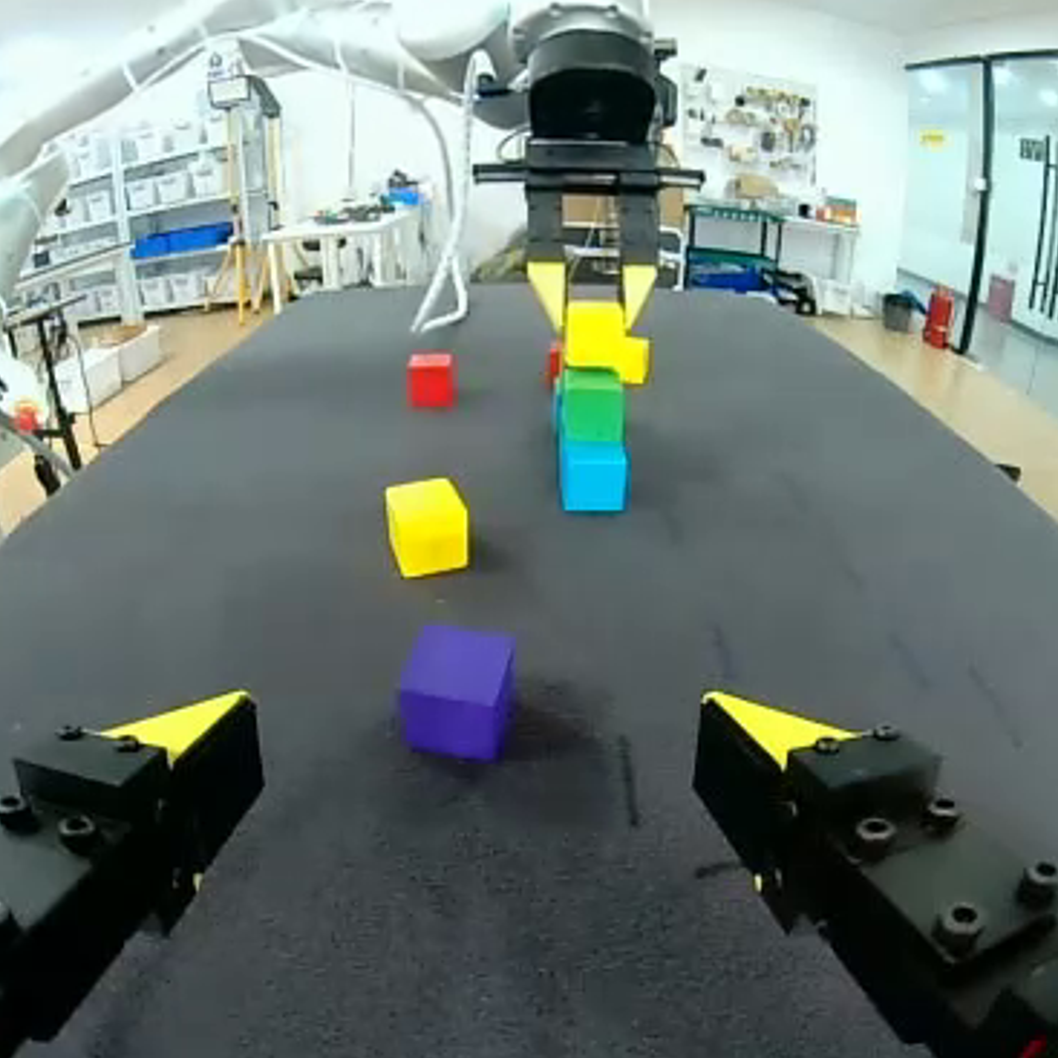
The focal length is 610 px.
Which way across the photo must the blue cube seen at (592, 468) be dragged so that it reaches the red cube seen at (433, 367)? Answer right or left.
Left.
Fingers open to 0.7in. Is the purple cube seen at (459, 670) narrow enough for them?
Nope.
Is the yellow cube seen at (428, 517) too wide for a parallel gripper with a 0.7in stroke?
Yep.
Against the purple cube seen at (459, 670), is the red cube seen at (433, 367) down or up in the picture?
Up.
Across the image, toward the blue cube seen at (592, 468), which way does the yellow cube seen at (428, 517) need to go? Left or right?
Right.
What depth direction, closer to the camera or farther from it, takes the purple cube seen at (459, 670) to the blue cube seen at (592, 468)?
Farther.
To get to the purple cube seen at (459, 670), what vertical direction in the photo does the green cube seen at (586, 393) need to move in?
Down.
